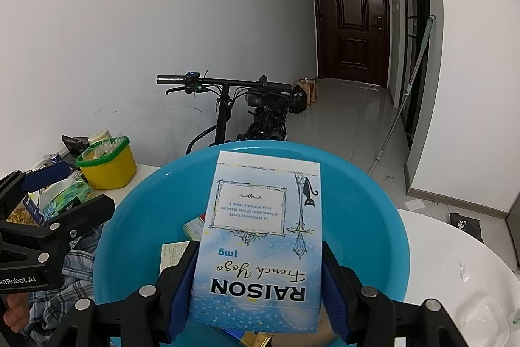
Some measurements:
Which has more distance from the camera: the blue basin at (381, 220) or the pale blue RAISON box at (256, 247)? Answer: blue basin
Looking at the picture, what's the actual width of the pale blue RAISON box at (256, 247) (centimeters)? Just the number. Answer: 5.5
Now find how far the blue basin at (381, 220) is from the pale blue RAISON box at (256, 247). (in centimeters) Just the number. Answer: 18.7
